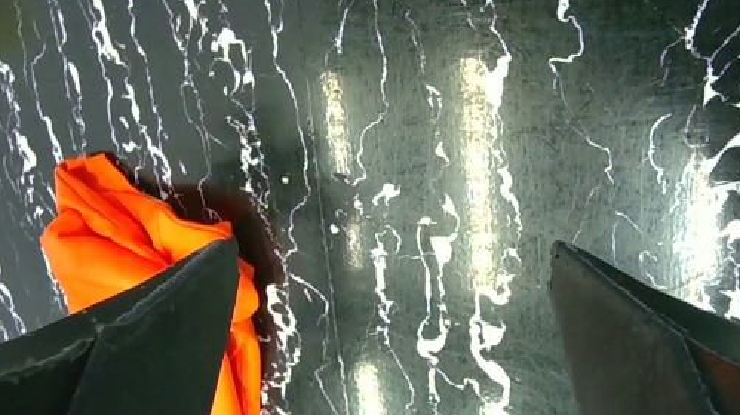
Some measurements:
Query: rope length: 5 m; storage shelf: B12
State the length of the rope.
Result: The rope is 5 m long.
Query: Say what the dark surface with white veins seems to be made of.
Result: It seems to be polished black marble or a glossy marble-look material.
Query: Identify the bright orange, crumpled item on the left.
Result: It is a piece of bunched-up orange cloth.
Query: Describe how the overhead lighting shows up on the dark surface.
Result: The lights show up as bright, glaring reflections on the glossy dark surface.
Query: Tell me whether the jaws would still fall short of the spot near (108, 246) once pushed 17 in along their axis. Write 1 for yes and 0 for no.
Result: 0
